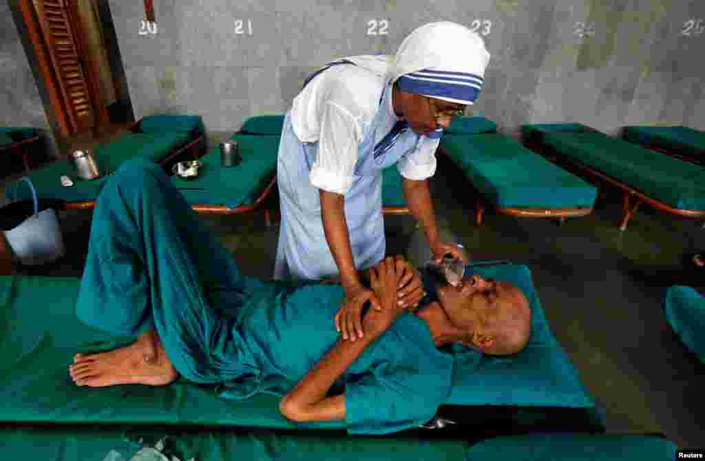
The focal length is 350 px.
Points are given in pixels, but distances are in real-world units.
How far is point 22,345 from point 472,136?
3.71m

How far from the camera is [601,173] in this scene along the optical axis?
10.0 feet

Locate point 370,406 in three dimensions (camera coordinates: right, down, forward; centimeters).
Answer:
(5, 49, 99)

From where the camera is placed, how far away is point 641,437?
3.06ft

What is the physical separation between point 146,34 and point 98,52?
9.13 feet

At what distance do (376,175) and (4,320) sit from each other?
5.02ft

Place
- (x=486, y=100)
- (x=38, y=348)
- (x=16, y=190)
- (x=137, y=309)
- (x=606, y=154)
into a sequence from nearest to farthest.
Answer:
1. (x=137, y=309)
2. (x=38, y=348)
3. (x=16, y=190)
4. (x=606, y=154)
5. (x=486, y=100)

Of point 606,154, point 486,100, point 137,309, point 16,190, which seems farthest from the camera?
point 486,100

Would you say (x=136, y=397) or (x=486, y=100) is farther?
(x=486, y=100)

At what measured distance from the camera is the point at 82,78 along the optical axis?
4.68 meters

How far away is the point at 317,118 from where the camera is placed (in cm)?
111

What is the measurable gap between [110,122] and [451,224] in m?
5.75

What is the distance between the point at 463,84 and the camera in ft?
2.63

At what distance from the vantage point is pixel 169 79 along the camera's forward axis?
12.3 ft

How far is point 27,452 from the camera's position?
0.97 meters

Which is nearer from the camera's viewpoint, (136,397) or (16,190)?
(136,397)

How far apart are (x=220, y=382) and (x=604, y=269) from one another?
2.48 m

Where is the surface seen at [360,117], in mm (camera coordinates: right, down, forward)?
(21, -303, 948)

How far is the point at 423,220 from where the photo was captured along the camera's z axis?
1.45 metres

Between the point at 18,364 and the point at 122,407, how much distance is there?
1.49ft

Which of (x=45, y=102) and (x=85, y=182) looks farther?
(x=45, y=102)

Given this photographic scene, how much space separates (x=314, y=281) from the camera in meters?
1.52

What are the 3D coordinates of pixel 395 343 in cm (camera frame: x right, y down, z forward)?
(14, 36, 112)
